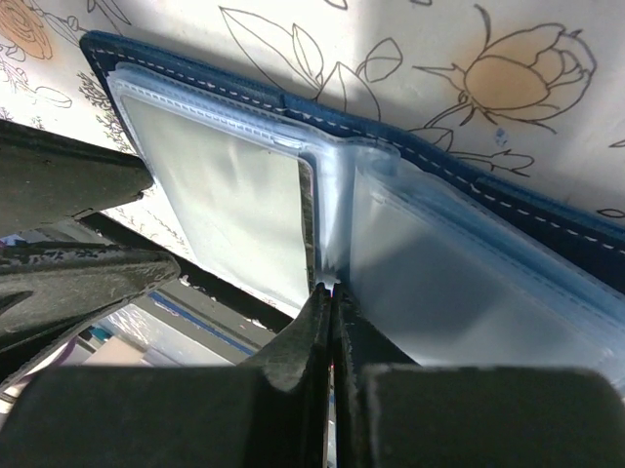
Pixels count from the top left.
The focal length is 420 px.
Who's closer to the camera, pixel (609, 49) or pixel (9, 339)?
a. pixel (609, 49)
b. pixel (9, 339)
a
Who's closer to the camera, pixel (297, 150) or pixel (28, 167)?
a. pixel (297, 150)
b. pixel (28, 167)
a
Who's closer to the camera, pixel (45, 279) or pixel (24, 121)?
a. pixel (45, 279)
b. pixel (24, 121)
a
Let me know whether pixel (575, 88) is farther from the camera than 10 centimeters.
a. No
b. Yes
a
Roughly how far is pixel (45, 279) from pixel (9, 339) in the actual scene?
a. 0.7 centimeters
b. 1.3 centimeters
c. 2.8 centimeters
c
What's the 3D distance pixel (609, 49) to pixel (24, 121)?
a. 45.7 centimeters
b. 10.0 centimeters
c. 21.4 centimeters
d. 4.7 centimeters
c
